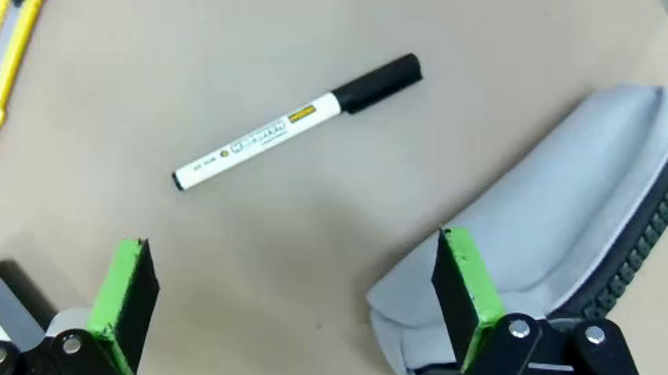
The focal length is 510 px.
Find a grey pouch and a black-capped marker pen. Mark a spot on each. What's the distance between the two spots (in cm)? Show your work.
Grey pouch: pixel (566, 226), depth ≈ 20.6 cm
Black-capped marker pen: pixel (394, 76), depth ≈ 25.3 cm
Offset across the image ≈ 10.5 cm
Depth offset = 25.3 - 20.6 = 4.7 cm
Distance = √(offset across the image² + depth offset²) = √(10.5² + 4.7²) = 11.5 cm
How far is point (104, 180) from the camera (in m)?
0.240
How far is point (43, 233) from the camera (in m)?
0.234
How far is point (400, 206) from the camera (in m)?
0.256
